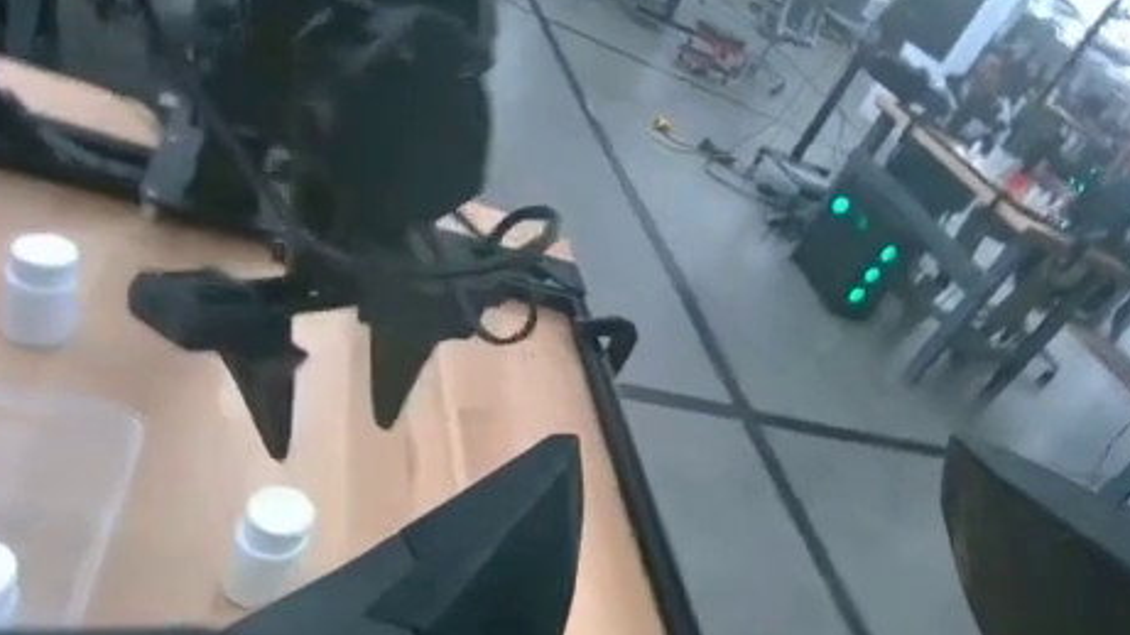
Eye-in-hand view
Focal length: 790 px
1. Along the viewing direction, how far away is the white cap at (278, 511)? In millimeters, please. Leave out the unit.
463
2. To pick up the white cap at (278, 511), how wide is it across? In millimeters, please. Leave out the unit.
37
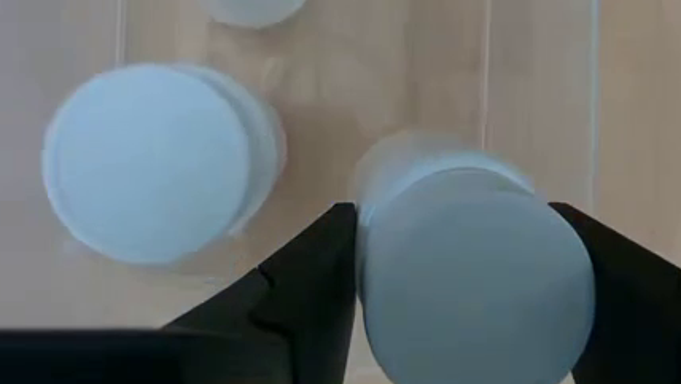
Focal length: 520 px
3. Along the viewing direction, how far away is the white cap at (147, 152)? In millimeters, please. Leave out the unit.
86
